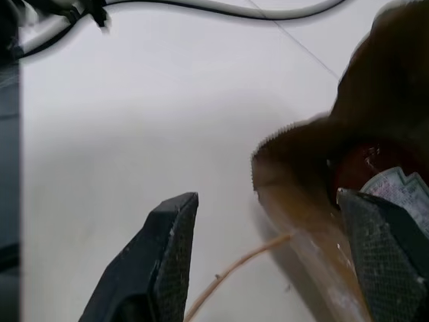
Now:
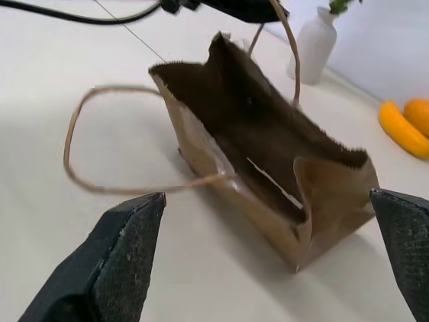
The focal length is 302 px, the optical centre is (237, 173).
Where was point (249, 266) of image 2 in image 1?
hidden
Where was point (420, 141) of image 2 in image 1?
out of view
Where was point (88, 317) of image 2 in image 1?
on the gripper
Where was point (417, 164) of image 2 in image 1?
out of view
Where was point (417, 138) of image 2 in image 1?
out of view
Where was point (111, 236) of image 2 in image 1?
on the gripper
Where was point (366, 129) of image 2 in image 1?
out of view
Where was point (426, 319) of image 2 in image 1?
on the gripper
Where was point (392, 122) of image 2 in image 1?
out of view
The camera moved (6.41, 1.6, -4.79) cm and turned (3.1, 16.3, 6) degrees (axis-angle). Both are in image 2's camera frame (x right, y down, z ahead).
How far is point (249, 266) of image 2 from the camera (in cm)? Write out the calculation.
Match in image 1: hidden, so can't triangulate
Depth by eye ≈ 27.0 cm
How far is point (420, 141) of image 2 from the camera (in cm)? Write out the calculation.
Match in image 1: out of view, so can't triangulate
Depth by eye ≈ 51.8 cm
